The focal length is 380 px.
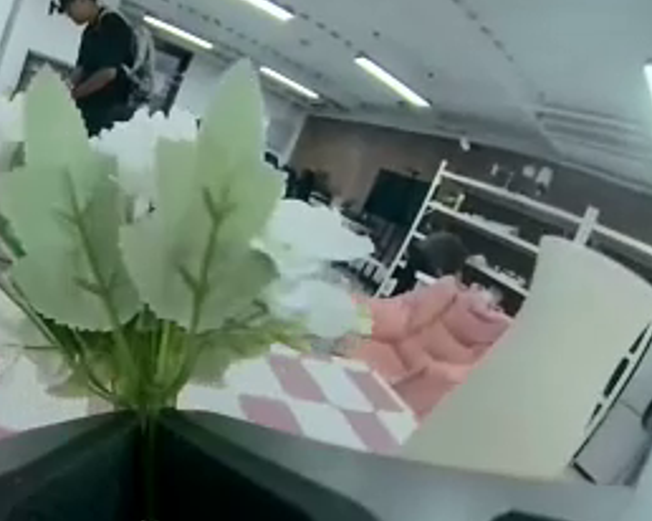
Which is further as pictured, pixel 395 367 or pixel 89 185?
pixel 395 367

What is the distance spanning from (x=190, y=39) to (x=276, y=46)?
1.412 meters

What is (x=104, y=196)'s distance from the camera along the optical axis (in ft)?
0.282

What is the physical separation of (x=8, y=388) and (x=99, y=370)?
181 mm

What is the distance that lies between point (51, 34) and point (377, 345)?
15.980ft

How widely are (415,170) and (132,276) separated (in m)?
5.970

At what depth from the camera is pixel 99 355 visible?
94 mm

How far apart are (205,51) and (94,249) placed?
5.948 m

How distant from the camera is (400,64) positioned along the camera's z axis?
493.5 cm

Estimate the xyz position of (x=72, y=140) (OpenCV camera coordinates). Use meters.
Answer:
(-0.064, -0.033, 0.082)

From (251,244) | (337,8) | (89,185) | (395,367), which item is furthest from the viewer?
(337,8)

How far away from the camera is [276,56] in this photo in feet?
18.345

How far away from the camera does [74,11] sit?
5.361ft

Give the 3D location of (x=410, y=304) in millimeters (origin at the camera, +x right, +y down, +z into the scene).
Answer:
(436, 224, 2112)

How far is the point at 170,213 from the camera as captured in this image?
0.302ft

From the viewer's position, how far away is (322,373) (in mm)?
512

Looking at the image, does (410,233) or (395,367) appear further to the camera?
(410,233)

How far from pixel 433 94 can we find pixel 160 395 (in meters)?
6.172

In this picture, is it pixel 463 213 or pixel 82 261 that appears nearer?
pixel 82 261

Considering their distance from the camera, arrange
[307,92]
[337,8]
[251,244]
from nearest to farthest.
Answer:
[251,244] → [337,8] → [307,92]

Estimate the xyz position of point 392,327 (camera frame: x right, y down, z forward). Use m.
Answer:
(0.334, 0.325, 2.013)

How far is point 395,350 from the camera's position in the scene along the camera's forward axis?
6.551 feet

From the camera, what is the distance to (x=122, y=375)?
97 millimetres
